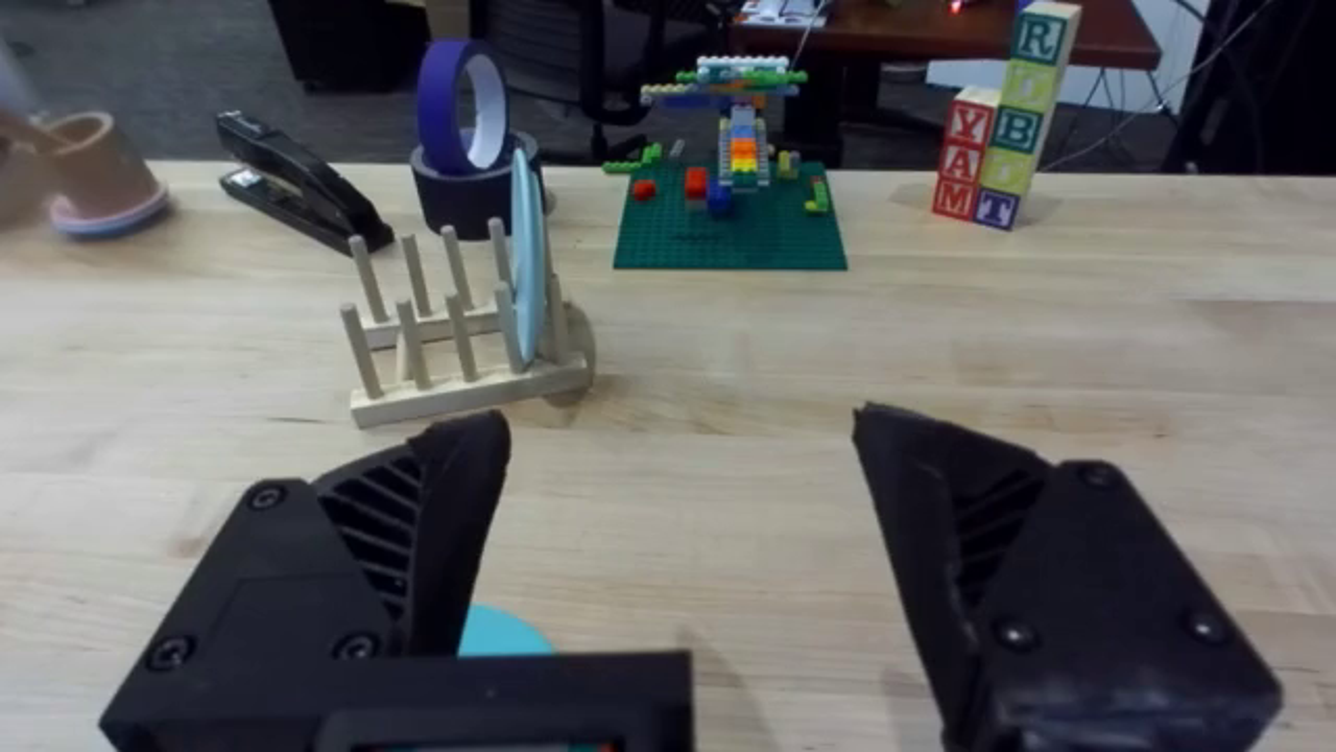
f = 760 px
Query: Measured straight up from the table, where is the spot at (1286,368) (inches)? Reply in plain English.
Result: It's 0.0 inches up.
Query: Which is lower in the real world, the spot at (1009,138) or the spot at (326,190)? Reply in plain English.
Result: The spot at (326,190) is lower.
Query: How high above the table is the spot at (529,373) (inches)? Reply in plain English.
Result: It's 0.7 inches up.
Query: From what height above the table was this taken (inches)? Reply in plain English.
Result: It's 11.2 inches up.
